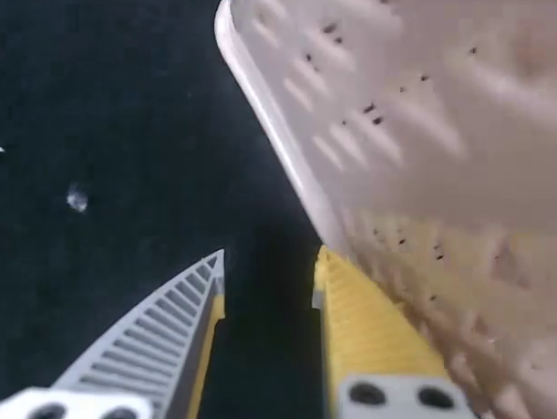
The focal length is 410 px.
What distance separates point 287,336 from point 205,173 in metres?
0.07

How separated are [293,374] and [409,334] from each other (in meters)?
0.07

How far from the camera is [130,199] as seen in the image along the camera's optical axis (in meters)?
0.15

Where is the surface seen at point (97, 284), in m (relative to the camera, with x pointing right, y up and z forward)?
(-0.065, -0.027, 0.148)

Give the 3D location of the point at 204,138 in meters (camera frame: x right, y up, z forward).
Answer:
(-0.028, 0.027, 0.154)

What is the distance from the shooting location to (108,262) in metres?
0.15

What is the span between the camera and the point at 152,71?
5.97 inches

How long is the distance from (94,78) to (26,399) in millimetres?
114

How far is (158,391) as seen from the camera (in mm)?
81

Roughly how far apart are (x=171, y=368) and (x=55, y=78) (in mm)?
116

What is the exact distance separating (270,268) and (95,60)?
9.9cm

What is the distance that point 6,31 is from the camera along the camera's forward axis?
145 mm

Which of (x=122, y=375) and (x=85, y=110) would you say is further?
(x=85, y=110)

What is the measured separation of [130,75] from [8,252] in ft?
0.25

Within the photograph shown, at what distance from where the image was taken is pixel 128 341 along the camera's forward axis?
9.1 centimetres

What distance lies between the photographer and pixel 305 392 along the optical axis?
6.09 inches

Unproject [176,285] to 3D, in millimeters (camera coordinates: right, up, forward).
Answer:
(-28, -21, 113)

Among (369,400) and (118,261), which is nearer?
(369,400)

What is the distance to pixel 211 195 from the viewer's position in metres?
0.15

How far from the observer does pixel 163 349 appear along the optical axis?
0.09 m
